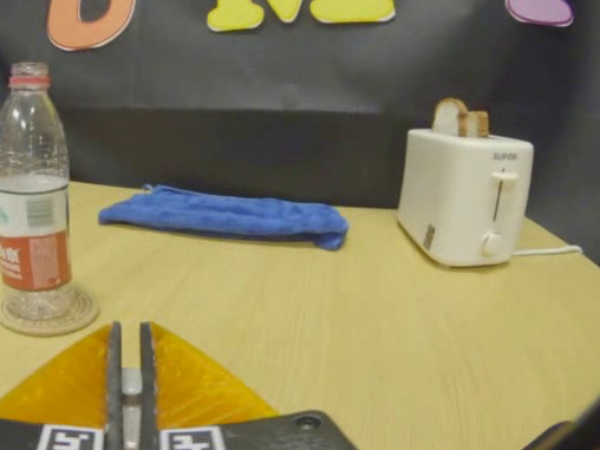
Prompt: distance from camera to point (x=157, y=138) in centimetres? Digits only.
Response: 67.3

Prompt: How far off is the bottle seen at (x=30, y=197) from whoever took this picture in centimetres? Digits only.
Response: 20.1

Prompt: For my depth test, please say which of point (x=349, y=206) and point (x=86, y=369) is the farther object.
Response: point (x=349, y=206)

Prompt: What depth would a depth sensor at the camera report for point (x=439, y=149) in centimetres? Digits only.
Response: 43.6

